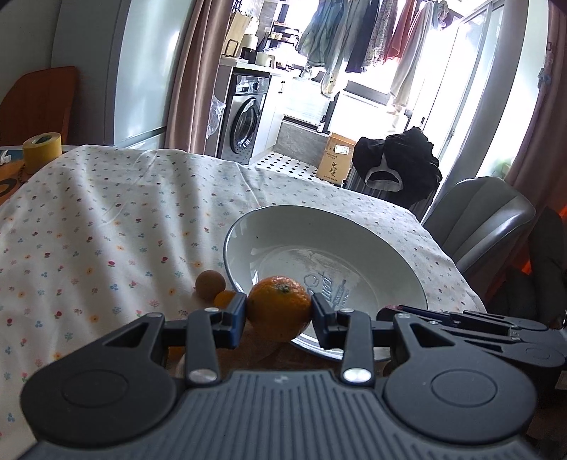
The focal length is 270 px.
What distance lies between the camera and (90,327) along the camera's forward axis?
0.517 feet

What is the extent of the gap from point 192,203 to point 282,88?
2.264 m

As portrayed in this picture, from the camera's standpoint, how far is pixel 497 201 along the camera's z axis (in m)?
0.738

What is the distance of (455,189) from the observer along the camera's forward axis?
0.929m

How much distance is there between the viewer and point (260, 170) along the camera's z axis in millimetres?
475

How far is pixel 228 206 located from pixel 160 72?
87.4cm

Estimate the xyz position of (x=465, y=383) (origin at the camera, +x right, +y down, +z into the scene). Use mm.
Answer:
(48, 38, 47)

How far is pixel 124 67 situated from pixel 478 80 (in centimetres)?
168.7

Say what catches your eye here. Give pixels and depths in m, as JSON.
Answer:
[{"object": "white bowl", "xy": [283, 226], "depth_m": 0.297}, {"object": "orange", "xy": [279, 307], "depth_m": 0.125}, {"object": "floral-clothed tabletop", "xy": [106, 219], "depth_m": 0.253}]

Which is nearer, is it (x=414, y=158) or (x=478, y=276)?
(x=478, y=276)

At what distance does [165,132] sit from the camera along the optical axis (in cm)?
104.2

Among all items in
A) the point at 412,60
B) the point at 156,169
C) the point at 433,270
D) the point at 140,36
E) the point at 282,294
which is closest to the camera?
the point at 282,294

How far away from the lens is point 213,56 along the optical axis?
97.3 cm

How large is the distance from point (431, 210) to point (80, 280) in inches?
50.28

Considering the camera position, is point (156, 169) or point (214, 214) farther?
point (156, 169)

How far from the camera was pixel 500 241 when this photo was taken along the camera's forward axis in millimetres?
585

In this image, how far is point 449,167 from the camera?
1.118 m

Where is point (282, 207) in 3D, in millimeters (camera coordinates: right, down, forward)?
(3, -33, 303)
